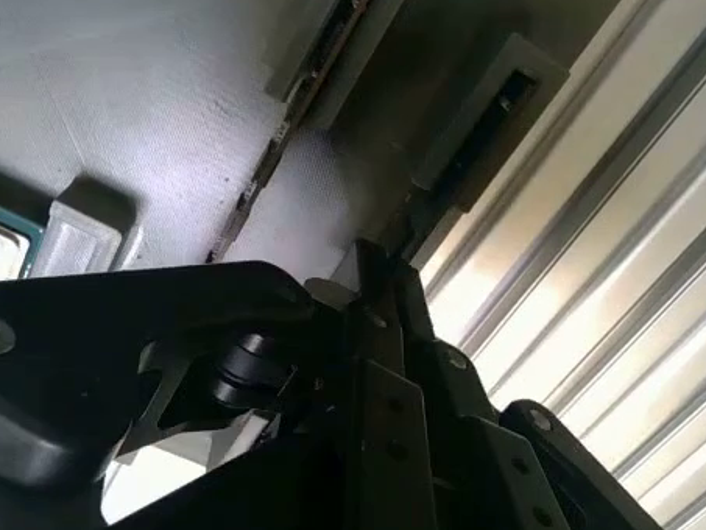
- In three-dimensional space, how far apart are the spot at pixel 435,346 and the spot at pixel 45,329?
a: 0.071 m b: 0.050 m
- a
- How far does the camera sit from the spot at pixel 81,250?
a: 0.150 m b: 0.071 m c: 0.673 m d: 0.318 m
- a
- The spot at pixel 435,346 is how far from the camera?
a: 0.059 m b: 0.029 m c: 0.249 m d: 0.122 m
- d
